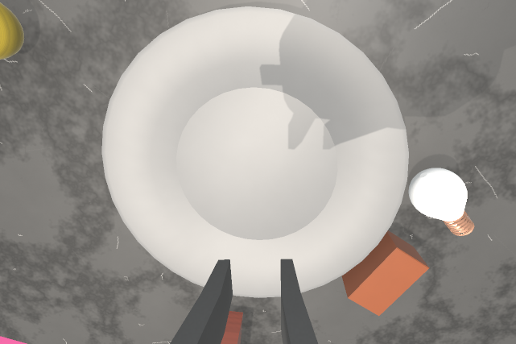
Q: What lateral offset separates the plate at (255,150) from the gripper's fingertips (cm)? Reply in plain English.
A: Centering the tool tip on the plate calls for a sideways translation of 0.9 cm left.
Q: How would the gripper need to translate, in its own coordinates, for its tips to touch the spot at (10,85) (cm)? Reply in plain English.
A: For the jaws to reach the spot at (10,85), they need to travel 19.3 cm left, 7.0 cm up and 11.8 cm forward.
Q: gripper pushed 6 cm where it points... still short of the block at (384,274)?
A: Yes.
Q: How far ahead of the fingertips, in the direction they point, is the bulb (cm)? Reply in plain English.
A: The bulb lies ahead of the gripper tips, along the gripper axis, by 7.3 cm.
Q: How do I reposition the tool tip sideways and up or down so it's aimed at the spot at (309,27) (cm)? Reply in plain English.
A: The sideways and vertical offset from the gripper's axis to the spot at (309,27) is 2.8 cm right and 10.5 cm up.
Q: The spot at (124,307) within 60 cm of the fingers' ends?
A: Yes.
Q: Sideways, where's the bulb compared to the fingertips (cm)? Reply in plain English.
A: Centering the tool tip on the bulb calls for a sideways translation of 11.9 cm right.
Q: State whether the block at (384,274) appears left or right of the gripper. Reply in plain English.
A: Aligning the TCP with the block at (384,274) requires a shift to the right.
